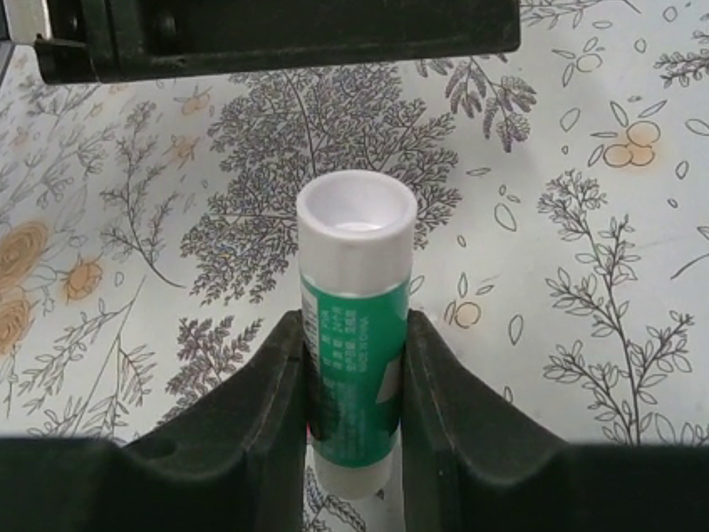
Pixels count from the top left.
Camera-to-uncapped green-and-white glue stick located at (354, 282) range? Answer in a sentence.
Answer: The z-distance from the camera to the uncapped green-and-white glue stick located at (354, 282) is 105 mm.
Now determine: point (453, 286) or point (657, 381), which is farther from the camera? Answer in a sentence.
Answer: Of point (453, 286) and point (657, 381), the one farther from the camera is point (453, 286).
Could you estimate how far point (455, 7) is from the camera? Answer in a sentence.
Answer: Relative to the camera, point (455, 7) sits at a depth of 135 mm.
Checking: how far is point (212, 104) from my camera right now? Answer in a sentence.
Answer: Along the camera's viewing axis, point (212, 104) is 290 mm out.
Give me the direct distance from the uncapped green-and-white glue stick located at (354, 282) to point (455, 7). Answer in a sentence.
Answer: The actual distance between the uncapped green-and-white glue stick located at (354, 282) and point (455, 7) is close to 68 mm.
